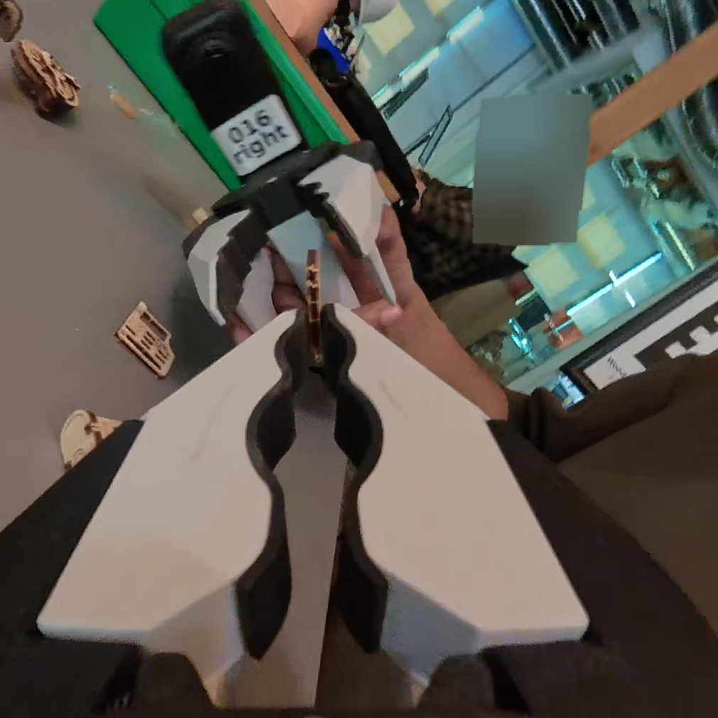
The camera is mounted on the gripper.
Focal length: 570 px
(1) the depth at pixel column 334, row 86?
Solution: 1.636 m
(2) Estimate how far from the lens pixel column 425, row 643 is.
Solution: 0.069 m
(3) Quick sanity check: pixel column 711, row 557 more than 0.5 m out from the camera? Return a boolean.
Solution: false
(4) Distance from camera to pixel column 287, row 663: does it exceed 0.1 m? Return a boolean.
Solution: true
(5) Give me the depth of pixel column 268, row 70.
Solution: 0.286 m
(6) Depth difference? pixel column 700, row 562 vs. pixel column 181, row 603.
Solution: 0.204 m
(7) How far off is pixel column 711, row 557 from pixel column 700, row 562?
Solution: 0.005 m
